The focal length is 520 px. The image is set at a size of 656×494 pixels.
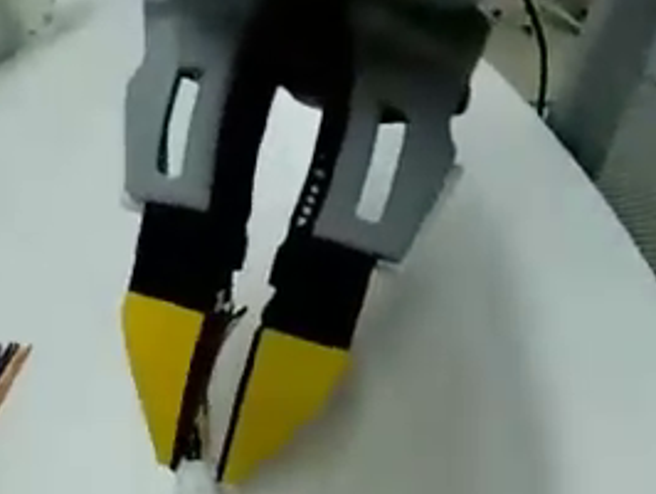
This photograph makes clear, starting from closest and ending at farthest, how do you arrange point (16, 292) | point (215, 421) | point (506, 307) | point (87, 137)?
point (215, 421), point (506, 307), point (16, 292), point (87, 137)

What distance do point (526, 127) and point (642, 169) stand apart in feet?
0.249

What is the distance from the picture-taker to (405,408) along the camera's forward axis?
0.159 metres

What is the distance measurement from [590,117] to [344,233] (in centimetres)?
25.1

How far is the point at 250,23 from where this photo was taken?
0.115 m

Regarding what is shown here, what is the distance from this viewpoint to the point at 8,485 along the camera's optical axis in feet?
0.448

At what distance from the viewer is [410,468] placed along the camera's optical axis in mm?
143

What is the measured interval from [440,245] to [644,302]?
0.093 metres

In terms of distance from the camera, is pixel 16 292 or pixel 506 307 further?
pixel 16 292

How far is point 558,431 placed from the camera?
0.148m

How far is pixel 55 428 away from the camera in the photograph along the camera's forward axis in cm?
15.5

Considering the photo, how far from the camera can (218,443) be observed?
15.2 centimetres

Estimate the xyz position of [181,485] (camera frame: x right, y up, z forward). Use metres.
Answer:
(-0.037, -0.063, 0.124)

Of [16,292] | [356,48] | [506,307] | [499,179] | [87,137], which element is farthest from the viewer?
[87,137]

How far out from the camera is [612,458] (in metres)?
0.138

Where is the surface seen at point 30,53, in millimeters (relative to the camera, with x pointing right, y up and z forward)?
(-379, 268, 577)

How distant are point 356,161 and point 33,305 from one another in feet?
0.550

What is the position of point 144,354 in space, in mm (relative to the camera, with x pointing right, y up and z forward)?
(-44, -26, 119)

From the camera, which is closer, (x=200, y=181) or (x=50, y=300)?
(x=200, y=181)

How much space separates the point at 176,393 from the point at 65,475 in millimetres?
63

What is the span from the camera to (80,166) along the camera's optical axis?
299 mm

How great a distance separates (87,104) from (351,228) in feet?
1.131

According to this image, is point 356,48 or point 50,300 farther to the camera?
point 50,300
